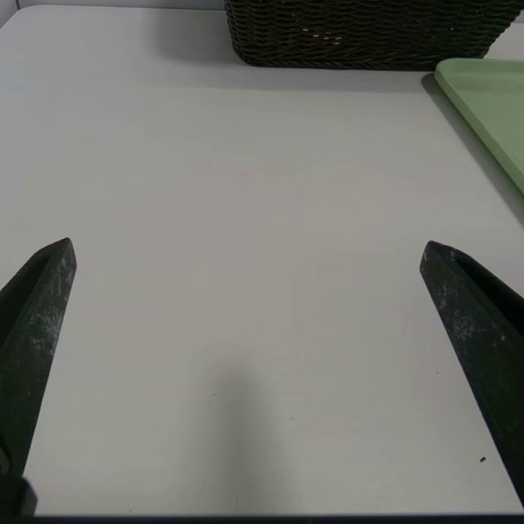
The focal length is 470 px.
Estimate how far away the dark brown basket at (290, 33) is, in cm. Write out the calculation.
True size: about 23.8 cm
Opposite edges: (231, 35), (498, 35)
Size in the image = 498 - 231 = 267 px
Distance = focal length * true size / size in the image = 470 * 23.8 / 267 = 41.9 cm
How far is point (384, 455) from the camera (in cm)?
17.7
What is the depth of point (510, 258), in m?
0.258
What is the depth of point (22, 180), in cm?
29.7
